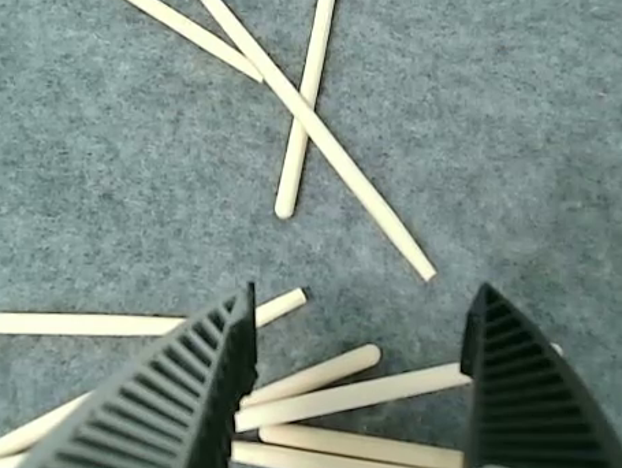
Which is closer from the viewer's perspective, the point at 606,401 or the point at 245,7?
the point at 606,401

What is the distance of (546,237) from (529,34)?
0.233 ft

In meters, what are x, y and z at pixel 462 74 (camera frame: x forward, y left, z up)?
(0.199, -0.049, 0.051)

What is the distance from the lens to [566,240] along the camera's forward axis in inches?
7.13

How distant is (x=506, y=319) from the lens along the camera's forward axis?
0.360 ft

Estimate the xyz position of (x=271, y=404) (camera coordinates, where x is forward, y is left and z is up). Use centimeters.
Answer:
(16.1, 1.0, -4.4)

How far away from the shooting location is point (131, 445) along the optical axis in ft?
0.28

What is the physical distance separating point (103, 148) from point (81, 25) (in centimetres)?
4.6

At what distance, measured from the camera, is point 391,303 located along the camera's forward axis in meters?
0.17

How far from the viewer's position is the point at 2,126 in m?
0.19

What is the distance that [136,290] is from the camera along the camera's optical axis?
173 millimetres

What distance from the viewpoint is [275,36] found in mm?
201

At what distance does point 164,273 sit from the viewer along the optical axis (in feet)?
0.57

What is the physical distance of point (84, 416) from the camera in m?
0.09

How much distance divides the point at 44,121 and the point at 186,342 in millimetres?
114

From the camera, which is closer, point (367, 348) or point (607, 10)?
point (367, 348)

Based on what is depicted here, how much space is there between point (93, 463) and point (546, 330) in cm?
13.0

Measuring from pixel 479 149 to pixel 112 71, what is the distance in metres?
0.12

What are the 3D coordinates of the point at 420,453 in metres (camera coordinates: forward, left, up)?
(0.159, -0.028, -0.056)

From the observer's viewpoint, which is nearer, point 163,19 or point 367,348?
point 367,348

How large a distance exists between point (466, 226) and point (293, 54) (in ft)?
0.26
